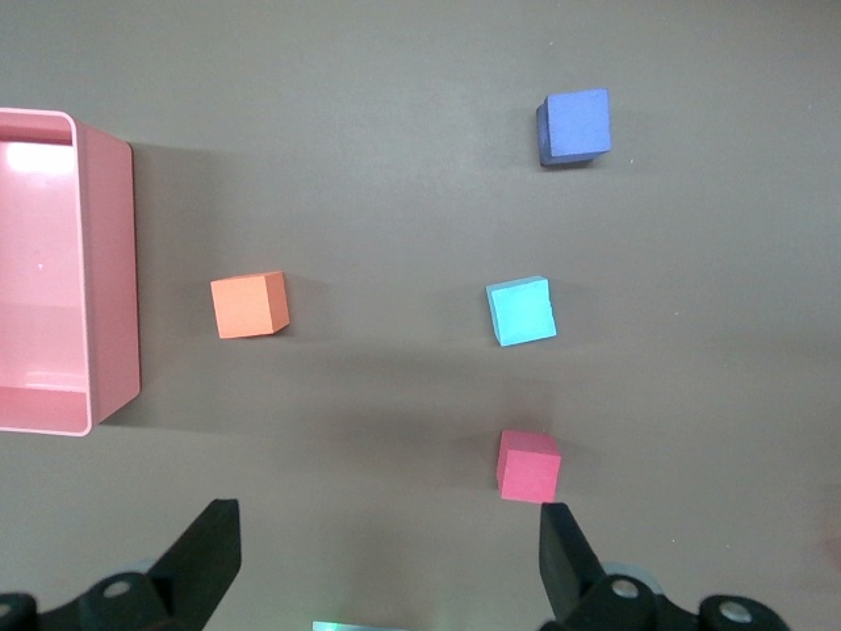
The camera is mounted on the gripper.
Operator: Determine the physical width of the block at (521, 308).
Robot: 6.2 centimeters
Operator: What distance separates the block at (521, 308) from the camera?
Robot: 52.4 centimeters
